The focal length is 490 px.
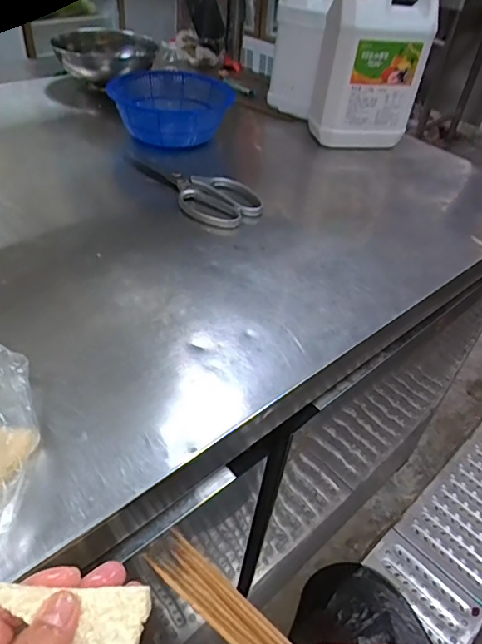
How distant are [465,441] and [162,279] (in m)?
1.16

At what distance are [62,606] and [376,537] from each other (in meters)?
1.04

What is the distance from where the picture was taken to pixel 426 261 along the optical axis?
1.844 ft

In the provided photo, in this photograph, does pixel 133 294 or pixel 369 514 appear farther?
pixel 369 514

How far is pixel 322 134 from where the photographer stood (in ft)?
2.56

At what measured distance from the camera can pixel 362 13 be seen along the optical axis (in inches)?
27.15

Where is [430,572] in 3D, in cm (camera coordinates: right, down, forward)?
(41.7, 55.0, 109.0)

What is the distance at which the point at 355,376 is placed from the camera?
0.52 m

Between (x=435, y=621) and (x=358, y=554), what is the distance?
19.0cm

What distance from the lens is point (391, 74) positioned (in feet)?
2.42

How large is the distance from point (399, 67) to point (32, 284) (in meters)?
0.61

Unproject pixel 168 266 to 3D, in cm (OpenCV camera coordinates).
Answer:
(-7.6, -5.7, 51.4)

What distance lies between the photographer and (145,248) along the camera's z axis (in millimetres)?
549

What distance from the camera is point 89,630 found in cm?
23.7

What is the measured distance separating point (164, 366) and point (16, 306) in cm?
15.8

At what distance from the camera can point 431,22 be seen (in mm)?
720

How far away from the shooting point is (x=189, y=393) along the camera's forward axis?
0.40 metres

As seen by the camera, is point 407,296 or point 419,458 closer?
point 407,296

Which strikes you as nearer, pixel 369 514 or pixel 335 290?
pixel 335 290

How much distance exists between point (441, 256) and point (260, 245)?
0.21m

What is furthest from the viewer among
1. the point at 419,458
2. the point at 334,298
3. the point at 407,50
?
the point at 419,458

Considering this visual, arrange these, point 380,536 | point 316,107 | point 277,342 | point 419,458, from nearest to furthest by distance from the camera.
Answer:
point 277,342 < point 316,107 < point 380,536 < point 419,458

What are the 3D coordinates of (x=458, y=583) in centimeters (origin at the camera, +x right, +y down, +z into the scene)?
(47.6, 57.2, 108.3)
